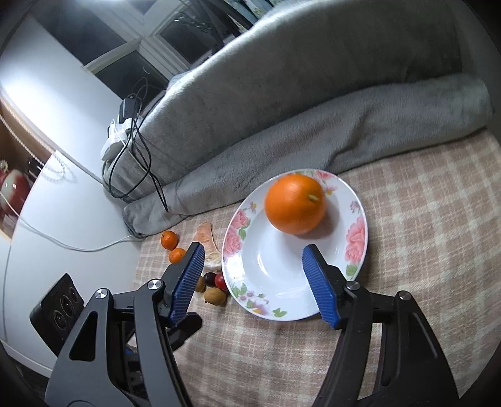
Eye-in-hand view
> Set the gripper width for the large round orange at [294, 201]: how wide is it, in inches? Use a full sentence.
For the large round orange at [294, 201], the width is 2.4 inches.
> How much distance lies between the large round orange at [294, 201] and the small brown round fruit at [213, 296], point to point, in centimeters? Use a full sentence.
A string stretched from the large round orange at [294, 201] to the small brown round fruit at [213, 296] would measure 16.3 centimeters.
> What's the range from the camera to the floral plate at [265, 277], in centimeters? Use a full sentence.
The estimated depth of the floral plate at [265, 277] from the camera is 21.6 centimeters.
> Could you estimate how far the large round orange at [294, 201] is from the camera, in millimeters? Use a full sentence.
From the viewpoint of this photo, the large round orange at [294, 201] is 177 millimeters away.
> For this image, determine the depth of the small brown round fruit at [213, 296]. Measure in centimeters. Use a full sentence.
The distance between the lens and the small brown round fruit at [213, 296] is 22.8 centimeters.
